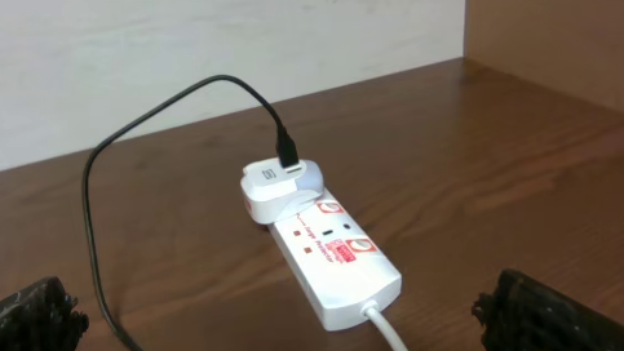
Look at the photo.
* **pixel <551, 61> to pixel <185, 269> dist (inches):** 21.7
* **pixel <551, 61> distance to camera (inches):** 23.5
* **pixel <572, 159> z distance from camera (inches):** 17.4
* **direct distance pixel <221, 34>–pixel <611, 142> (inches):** 18.5
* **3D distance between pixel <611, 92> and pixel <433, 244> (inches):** 14.0
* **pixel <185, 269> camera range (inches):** 13.6
